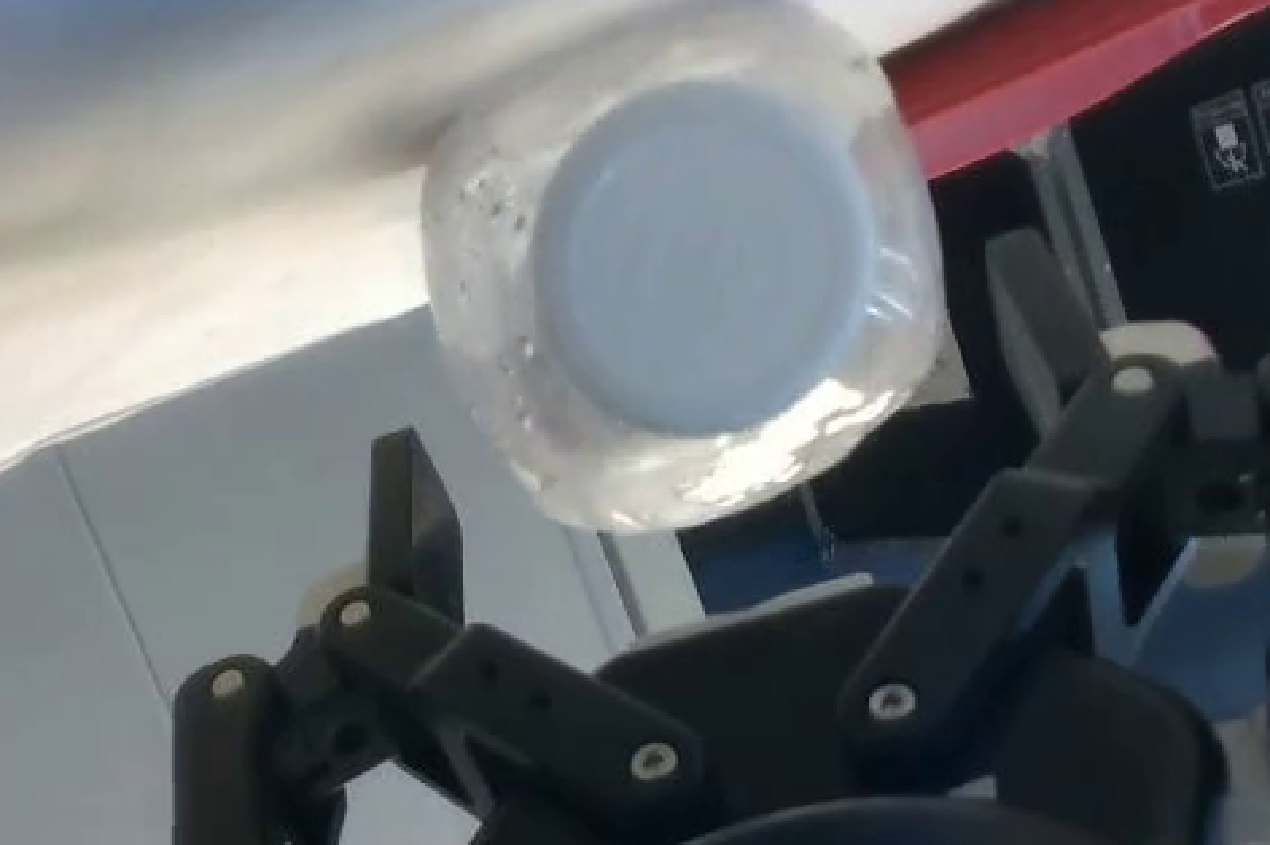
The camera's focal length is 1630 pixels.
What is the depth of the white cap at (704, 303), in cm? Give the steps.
Physical span ~ 3.0 cm
Edges: (704, 82), (704, 434)
Apparent span = 434 - 82 = 352 px
Distance from the camera = focal length * physical span / apparent span = 1630 * 3.0 / 352 = 13.9 cm
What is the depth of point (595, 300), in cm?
14.5
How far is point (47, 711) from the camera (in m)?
1.17
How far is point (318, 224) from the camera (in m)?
0.28
